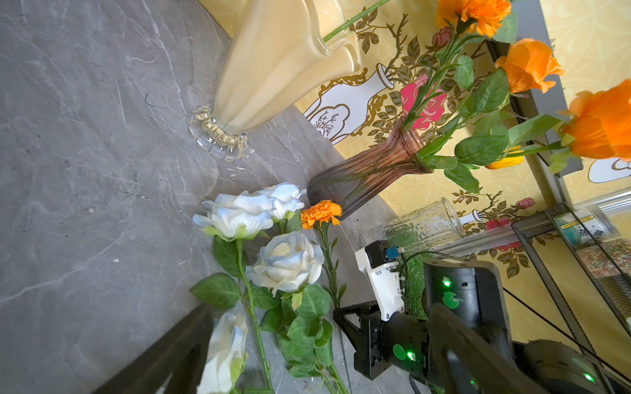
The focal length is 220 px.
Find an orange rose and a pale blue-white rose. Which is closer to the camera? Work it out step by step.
Orange rose: pixel (529, 63), depth ≈ 29.0 cm
Pale blue-white rose: pixel (288, 267), depth ≈ 23.4 cm
Comparison: 23.4 < 29.0
Closer: pale blue-white rose
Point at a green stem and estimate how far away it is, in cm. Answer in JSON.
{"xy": [240, 241], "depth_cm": 27.4}
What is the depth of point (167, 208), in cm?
25.3
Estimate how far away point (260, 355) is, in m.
0.261
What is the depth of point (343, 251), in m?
0.460
